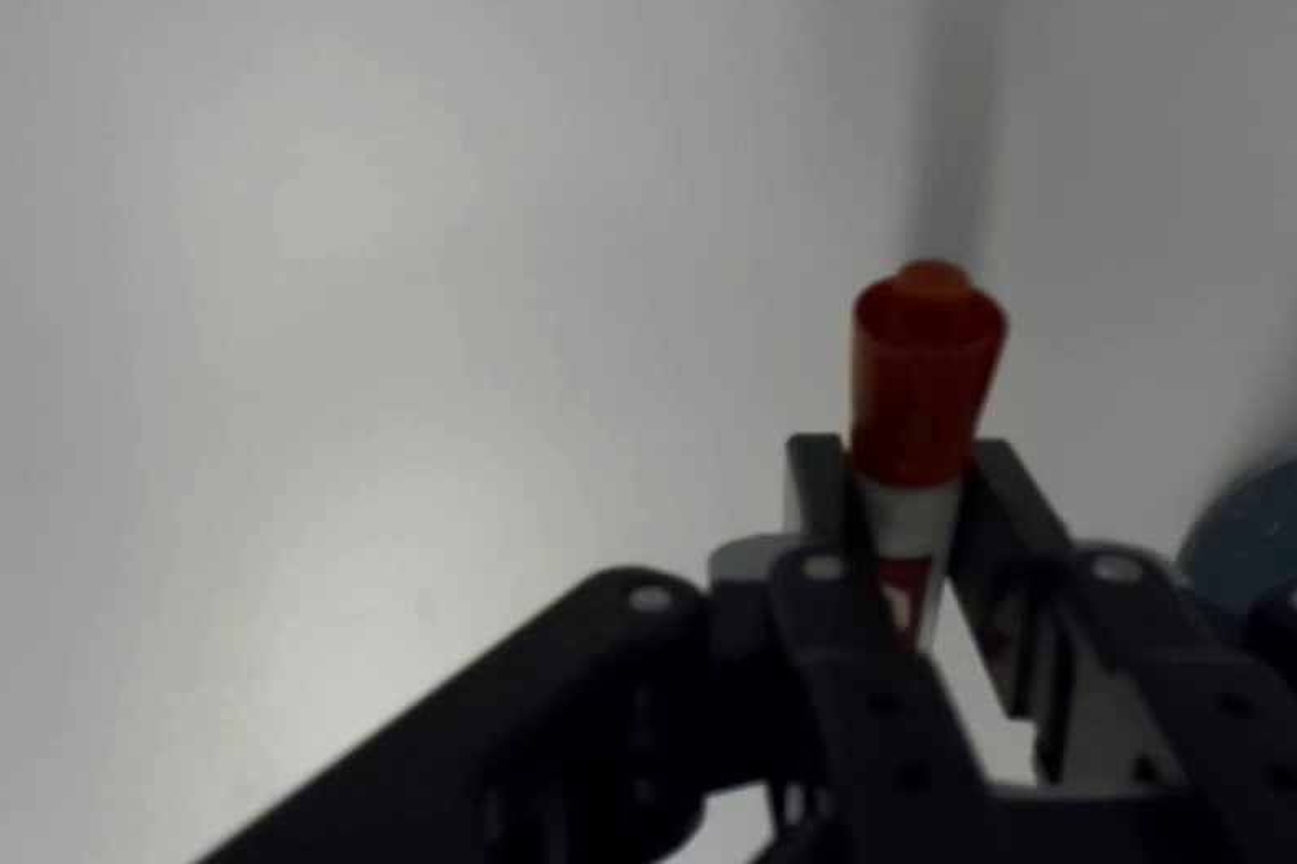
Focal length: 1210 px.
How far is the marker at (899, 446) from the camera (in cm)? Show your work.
True size: about 1.6 cm
Endpoints: (849, 434), (967, 463)
Apparent size = sqrt((967 - 849)^2 + (463 - 434)^2) = 122 px
Depth = focal length * true size / apparent size = 1210 * 1.6 / 122 = 15.9 cm
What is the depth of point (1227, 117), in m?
0.281
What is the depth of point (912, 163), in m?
0.280
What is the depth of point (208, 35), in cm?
27.1
